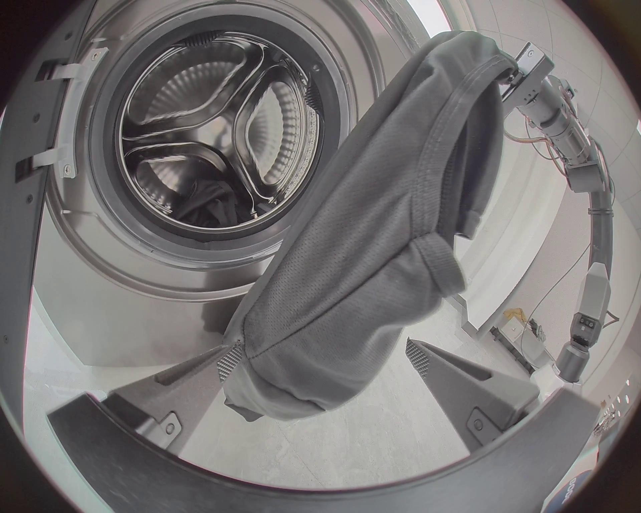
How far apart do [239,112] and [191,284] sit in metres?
0.391

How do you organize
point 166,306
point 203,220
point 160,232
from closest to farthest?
point 160,232 < point 166,306 < point 203,220

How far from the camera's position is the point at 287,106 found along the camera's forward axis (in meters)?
0.374

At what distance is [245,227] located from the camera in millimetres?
290

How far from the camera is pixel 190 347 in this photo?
27.9 centimetres

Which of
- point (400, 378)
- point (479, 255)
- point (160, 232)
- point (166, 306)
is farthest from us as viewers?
point (479, 255)

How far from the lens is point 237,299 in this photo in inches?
10.96

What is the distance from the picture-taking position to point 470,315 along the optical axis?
127.2cm

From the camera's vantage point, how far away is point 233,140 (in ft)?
1.136

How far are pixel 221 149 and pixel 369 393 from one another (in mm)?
816

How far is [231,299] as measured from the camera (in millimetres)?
273

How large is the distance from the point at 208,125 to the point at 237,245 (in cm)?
31.4

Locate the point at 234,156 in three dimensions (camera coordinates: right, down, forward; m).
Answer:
(-0.220, -0.257, 0.380)

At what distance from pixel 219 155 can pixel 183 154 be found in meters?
0.088

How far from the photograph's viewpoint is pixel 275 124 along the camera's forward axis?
400 mm

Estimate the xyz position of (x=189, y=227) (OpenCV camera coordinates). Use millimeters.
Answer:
(-206, -45, 233)

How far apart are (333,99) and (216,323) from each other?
40.9cm

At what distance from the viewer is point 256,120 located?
0.353m

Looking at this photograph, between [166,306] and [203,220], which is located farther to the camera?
[203,220]

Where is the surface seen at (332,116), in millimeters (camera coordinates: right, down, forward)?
(17, -195, 201)

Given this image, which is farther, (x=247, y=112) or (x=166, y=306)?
(x=247, y=112)

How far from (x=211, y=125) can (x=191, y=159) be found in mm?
95

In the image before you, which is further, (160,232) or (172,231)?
(172,231)
